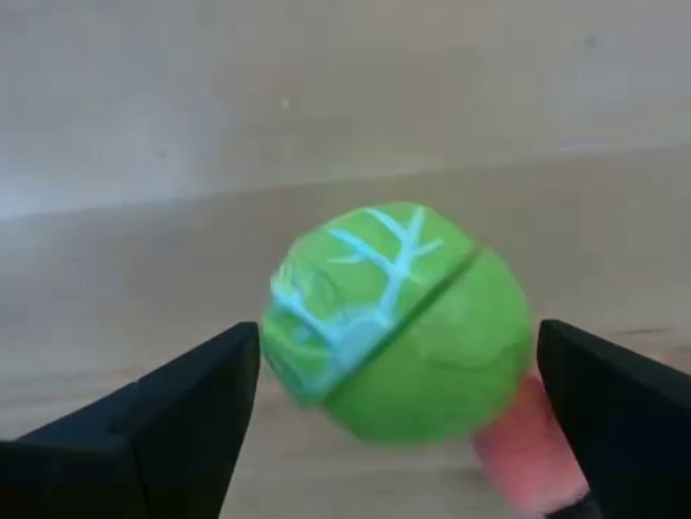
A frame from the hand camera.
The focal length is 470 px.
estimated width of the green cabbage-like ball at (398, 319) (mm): 55
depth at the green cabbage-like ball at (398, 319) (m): 0.09
